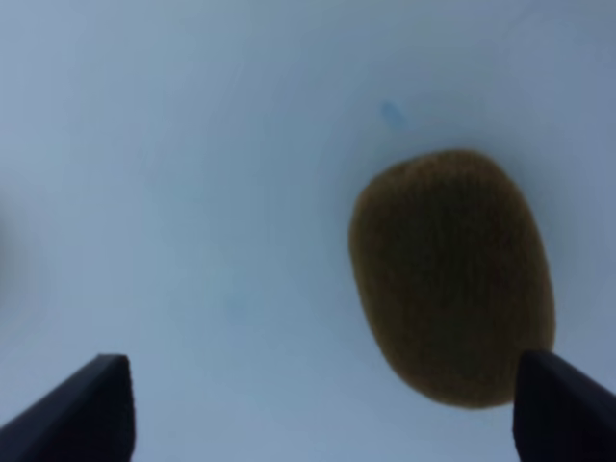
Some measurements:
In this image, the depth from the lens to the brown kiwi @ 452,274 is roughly 7.8 in.
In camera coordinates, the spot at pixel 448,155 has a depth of 7.8 in.
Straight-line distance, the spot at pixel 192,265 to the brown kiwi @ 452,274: 3.6 in.
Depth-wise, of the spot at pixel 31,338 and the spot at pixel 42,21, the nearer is the spot at pixel 42,21.
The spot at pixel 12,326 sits 8.2 in from the camera.
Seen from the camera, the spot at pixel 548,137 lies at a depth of 8.1 in.
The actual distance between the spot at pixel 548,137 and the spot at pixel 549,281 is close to 2.1 in.
